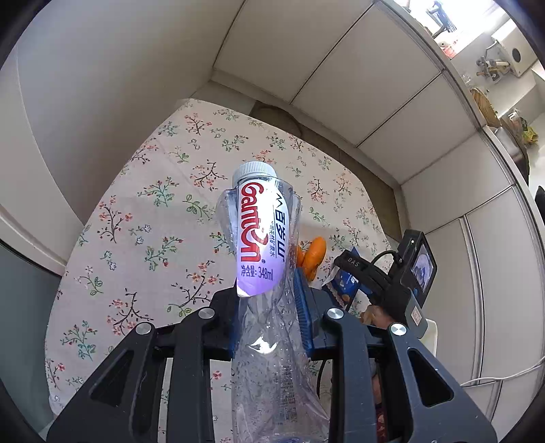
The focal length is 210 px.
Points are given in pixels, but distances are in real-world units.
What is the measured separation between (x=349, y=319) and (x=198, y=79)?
92.9 centimetres

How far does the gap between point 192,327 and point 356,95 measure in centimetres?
97.0

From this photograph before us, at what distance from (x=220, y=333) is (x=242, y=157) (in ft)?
1.00

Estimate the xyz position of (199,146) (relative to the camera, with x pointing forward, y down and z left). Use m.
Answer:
(0.311, -0.125, 0.117)

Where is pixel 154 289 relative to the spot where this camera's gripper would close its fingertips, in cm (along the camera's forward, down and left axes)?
(7.3, 4.1, 13.3)

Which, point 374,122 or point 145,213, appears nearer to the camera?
point 145,213

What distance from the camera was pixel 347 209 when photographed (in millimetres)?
415

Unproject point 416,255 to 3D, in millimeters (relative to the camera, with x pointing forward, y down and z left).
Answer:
(206, 39, -172)

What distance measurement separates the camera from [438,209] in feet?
2.61

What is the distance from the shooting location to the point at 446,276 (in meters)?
0.65

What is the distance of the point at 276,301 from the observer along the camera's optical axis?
0.09 metres

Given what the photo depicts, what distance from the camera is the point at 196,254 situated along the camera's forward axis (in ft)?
0.80

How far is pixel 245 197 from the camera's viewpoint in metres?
0.11

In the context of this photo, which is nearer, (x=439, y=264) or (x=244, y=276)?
(x=244, y=276)

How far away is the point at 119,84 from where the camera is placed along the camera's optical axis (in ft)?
0.85

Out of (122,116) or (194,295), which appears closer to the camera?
(194,295)

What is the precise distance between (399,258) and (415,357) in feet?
0.62

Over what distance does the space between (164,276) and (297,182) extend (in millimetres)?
263

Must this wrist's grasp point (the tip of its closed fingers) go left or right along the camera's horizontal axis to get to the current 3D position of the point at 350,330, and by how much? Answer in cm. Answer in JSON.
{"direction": "right", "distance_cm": 2.9}

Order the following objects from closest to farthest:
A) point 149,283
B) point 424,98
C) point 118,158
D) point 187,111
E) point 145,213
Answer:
point 149,283
point 145,213
point 187,111
point 118,158
point 424,98

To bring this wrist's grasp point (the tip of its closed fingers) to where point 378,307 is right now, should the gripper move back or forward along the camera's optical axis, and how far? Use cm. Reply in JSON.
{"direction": "forward", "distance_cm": 6.3}

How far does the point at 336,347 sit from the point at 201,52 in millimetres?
823

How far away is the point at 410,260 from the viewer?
0.20m

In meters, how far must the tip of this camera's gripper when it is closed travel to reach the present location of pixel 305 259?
0.17

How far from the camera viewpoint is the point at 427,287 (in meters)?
0.21

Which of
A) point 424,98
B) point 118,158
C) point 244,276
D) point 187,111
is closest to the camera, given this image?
point 244,276

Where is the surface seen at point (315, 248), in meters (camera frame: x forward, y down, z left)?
(0.300, 0.037, -0.062)
